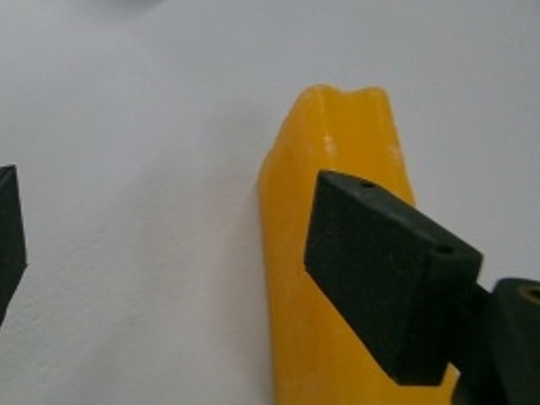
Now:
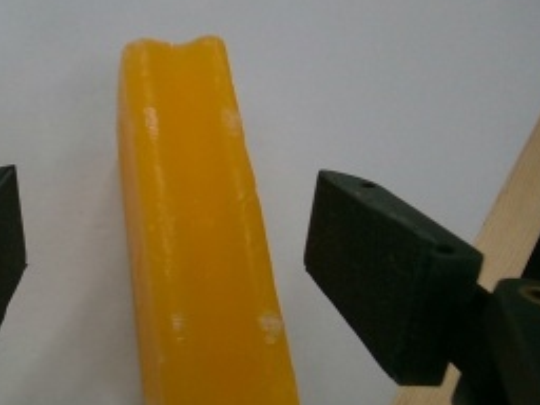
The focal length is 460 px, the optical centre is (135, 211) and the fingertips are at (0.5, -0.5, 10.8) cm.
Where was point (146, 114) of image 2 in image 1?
[325, 141]
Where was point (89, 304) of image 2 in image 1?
[227, 303]
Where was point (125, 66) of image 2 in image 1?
[304, 104]
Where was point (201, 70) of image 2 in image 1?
[367, 113]
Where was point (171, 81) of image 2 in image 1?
[344, 118]
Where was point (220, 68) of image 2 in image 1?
[383, 113]
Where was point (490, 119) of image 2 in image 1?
out of view
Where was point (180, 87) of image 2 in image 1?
[351, 124]
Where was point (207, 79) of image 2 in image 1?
[373, 120]
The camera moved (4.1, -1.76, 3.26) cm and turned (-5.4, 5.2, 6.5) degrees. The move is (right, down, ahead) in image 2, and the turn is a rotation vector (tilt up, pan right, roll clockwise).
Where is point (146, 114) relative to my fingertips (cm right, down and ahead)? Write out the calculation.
Same point in image 1: (325, 141)
Lens distortion: small
Corrected for the turn = (325, 141) rotated by (5.4, -5.2, -6.5) degrees = (270, 80)
Disparity in x = 270 - 146 = 124 px
Pixels from centre = 270 - 135 = 135 px
Depth = (focal length × move right - pixels from centre × move ahead) / disparity = (460 × 4.1 - 135 × 3.26) / 124 = (1886 - 440.1) / 124 = 1445.9 / 124 = 11.7 cm
Right of the camera = (x - centre x) × depth / focal length = (146 - 135) × 11.7 / 460 = 0.3 cm
Down from the camera = (y - centre y) × depth / focal length = (114 - 211) × 11.7 / 460 = -2.5 cm
Offset = (right, down, depth) - fingertips = (0.3, -2.5, 11.7) - (0.5, -0.5, 10.8) = (-0.2, -2.0, 0.9) cm
Between the fingers? maybe
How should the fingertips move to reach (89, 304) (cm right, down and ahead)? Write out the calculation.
Same point in image 1: (227, 303)
Lens distortion: small
Corrected for the turn = (227, 303) rotated by (5.4, -5.2, -6.5) degrees = (190, 249)
Disparity in x = 190 - 89 = 101 px
Pixels from centre = 190 - 135 = 55 px
Depth = (focal length × move right - pixels from centre × move ahead) / disparity = (460 × 4.1 - 55 × 3.26) / 101 = (1886 - 179.3) / 101 = 1706.7 / 101 = 16.9 cm
Right of the camera = (x - centre x) × depth / focal length = (89 - 135) × 16.9 / 460 = -1.7 cm
Down from the camera = (y - centre y) × depth / focal length = (304 - 211) × 16.9 / 460 = 3.4 cm
Offset = (right, down, depth) - fingertips = (-1.7, 3.4, 16.9) - (0.5, -0.5, 10.8) = (-2.2, 3.9, 6.1) cm
Between the fingers? no
